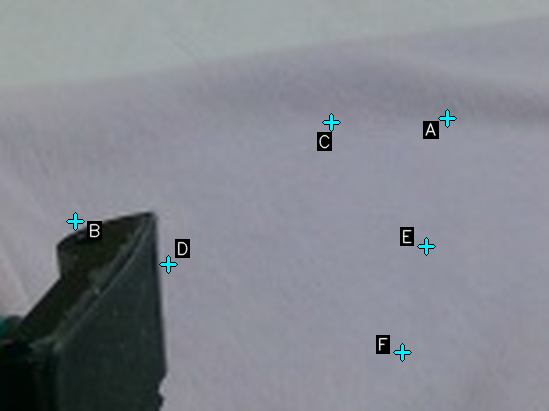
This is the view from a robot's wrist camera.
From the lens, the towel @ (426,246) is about 22 centimeters away.
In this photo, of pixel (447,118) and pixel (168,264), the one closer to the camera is pixel (168,264).
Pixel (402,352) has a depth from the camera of 19 centimeters.
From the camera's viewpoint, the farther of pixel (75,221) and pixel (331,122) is pixel (331,122).
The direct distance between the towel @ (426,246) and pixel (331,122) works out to 6 centimeters.
